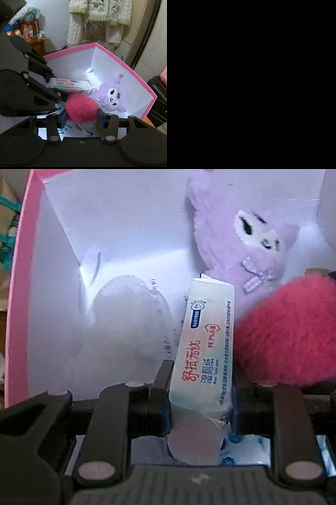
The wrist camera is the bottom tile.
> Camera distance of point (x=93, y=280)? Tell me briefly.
Close to 26cm.
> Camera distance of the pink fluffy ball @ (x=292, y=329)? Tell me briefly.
Close to 14cm.
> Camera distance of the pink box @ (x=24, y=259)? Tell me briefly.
Close to 15cm.
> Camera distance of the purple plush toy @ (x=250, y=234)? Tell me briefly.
Close to 21cm.
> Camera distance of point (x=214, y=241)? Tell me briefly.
Close to 21cm.
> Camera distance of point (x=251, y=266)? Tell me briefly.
Close to 20cm.
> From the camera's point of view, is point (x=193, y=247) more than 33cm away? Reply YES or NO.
NO
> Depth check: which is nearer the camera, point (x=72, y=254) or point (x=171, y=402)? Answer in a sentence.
Point (x=171, y=402) is nearer.
